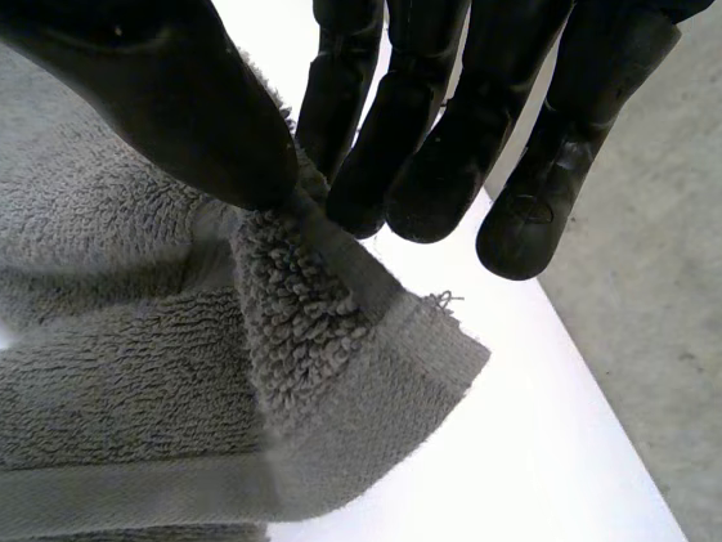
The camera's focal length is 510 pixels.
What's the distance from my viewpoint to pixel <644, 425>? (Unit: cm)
The estimated depth of pixel <644, 425> from the camera is 61 centimetres.
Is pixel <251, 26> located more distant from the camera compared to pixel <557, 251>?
no
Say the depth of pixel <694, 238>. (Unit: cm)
Measured from the camera, pixel <694, 238> is 55 centimetres away.
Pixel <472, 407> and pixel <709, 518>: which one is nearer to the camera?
Of pixel <709, 518> and pixel <472, 407>, the one nearer the lens is pixel <472, 407>.
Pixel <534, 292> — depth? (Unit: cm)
In this image, the depth of pixel <534, 292> is roughly 64 centimetres.
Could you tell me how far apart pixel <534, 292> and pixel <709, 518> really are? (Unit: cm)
The actual distance between pixel <534, 292> and pixel <709, 518> is close to 32 centimetres.
